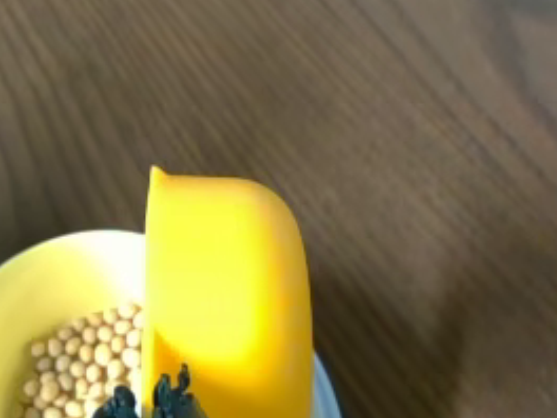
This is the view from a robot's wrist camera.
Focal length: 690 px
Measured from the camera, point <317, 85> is 0.333 m away.
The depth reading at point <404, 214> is 0.304 m.
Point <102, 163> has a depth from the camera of 0.329 m.
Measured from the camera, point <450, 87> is 0.325 m away.
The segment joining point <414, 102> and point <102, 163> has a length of 0.147 m.
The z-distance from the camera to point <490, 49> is 0.330 m.
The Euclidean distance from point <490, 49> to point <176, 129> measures 0.145 m.
